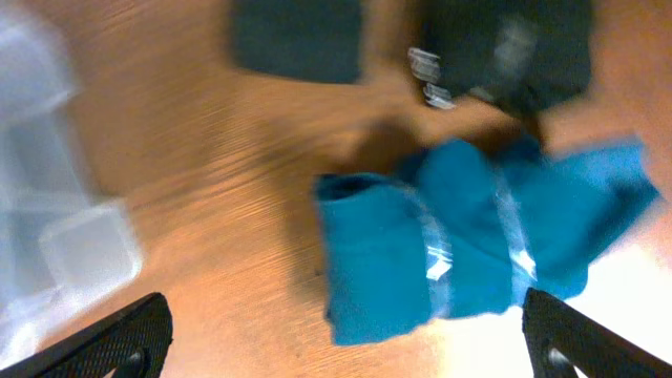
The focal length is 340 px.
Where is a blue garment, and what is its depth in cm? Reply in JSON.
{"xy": [582, 194], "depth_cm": 22.9}
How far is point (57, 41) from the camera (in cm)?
31.0
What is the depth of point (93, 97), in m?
0.31
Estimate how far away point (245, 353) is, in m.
0.31
